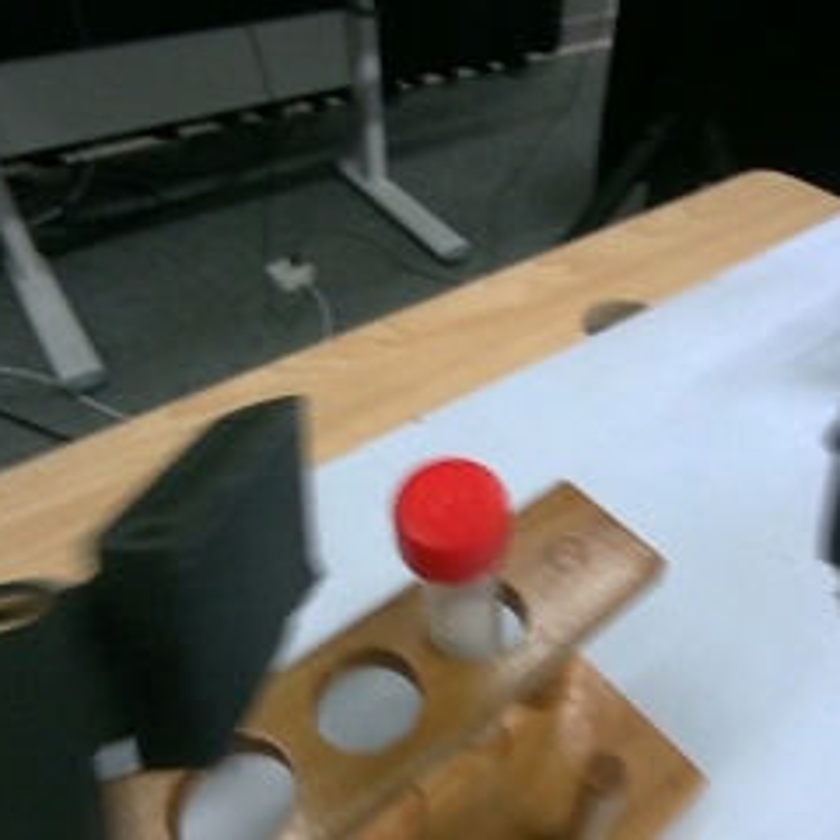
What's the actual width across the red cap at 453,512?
19 mm
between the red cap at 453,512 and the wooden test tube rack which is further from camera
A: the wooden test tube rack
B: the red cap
A
